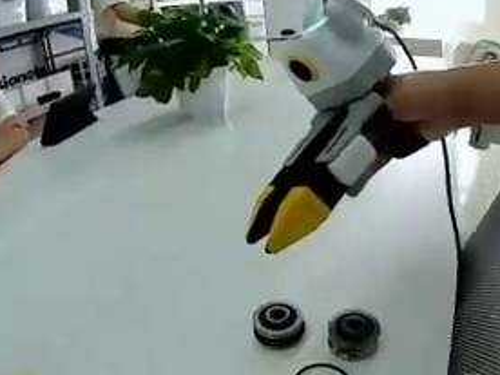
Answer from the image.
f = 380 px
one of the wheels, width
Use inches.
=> 1.6 in.
